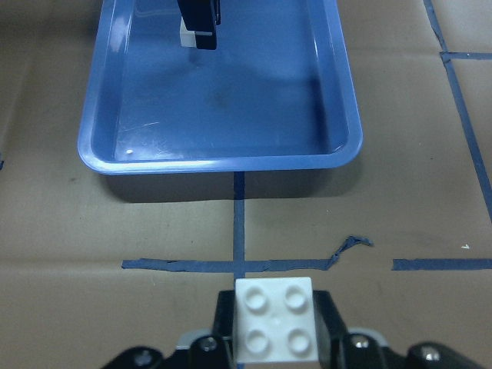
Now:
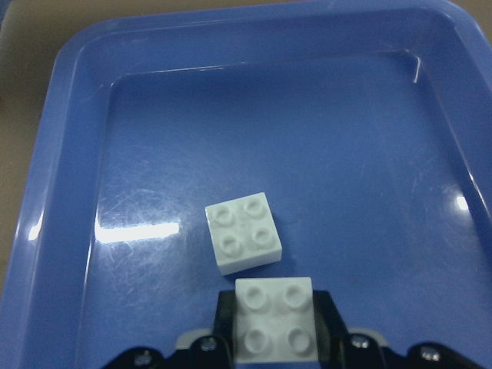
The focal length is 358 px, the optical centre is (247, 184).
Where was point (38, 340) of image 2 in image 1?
[110, 63]
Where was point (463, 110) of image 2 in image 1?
out of view
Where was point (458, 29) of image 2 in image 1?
out of view
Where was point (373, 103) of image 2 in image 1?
out of view
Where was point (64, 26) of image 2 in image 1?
out of view
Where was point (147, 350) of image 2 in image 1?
on the gripper
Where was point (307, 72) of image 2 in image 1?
out of view
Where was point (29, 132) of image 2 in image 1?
out of view
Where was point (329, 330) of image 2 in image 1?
on the gripper
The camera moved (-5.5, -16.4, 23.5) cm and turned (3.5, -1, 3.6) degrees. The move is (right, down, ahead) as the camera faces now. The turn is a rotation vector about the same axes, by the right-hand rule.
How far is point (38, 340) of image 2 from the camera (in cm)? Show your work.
Same point in image 1: (110, 63)
Lens distortion: small
Without the rotation = (110, 63) rotated by (-3.5, 1, -3.6) degrees = (113, 96)
Disparity in y = 96 - 340 = -244 px
Pixels from centre = 96 - 184 = -88 px
Depth = (focal length * move down - pixels from centre * move ahead) / disparity = (358 * (-16.4) - (-88) * 23.5) / (-244) = (-5871.2 - (-2068)) / (-244) = -3803.2 / (-244) = 15.6 cm
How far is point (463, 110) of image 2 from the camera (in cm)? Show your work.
Same point in image 1: out of view, so can't triangulate
Depth ~ 21.5 cm
